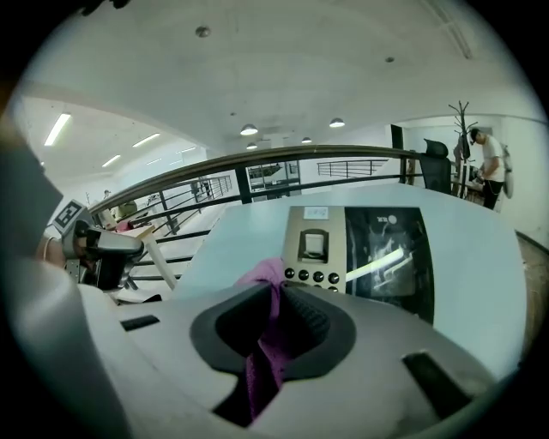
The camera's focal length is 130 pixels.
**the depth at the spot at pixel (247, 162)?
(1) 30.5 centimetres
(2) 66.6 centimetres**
2

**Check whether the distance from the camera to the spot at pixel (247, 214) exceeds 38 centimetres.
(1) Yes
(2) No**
1

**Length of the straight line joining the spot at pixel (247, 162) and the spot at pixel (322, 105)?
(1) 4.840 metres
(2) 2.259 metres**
1

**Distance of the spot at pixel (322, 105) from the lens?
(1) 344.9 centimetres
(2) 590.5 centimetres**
1

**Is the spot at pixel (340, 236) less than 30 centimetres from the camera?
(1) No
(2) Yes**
2

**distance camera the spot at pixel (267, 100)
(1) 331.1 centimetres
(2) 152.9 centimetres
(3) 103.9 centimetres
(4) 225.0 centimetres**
1

